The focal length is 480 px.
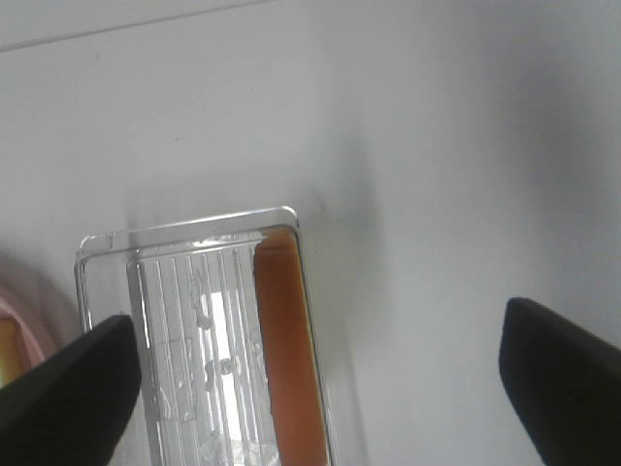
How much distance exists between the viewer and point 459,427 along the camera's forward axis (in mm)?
313

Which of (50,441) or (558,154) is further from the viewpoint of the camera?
(558,154)

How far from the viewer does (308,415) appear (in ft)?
0.64

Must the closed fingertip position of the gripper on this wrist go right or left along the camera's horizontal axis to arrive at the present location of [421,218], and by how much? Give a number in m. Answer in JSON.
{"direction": "right", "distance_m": 0.074}

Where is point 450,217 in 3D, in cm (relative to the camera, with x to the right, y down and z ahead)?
(9.3, 0.2, 32.2)

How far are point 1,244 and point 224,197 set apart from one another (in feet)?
0.53

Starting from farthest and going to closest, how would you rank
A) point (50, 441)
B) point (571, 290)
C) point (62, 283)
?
point (62, 283), point (571, 290), point (50, 441)

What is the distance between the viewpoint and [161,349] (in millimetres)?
330

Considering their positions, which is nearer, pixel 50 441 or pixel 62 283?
pixel 50 441

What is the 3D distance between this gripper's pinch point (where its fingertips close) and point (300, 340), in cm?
7.8

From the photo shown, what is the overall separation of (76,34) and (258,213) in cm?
18.6

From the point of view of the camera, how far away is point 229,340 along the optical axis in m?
0.33

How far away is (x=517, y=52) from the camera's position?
0.33 m

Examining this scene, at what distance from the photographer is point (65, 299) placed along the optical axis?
1.109ft

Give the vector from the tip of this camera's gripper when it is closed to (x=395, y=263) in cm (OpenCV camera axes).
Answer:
(5.6, 0.1, 20.2)

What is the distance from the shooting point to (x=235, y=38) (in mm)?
342

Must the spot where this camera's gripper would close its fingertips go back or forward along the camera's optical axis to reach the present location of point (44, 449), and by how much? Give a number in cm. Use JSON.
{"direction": "back", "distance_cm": 3.9}

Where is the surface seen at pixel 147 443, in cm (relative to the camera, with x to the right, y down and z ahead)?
(-10.9, 15.3, 32.8)

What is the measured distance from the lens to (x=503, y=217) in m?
0.32

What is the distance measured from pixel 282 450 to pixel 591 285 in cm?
22.8

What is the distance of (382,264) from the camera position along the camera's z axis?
0.32 m

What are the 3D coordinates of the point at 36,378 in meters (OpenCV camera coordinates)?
(-0.049, 0.029, 0.088)

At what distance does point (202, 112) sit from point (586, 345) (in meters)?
0.29

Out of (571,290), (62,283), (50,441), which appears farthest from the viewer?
(62,283)

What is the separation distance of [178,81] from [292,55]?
8.3 centimetres

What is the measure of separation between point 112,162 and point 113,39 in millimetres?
89
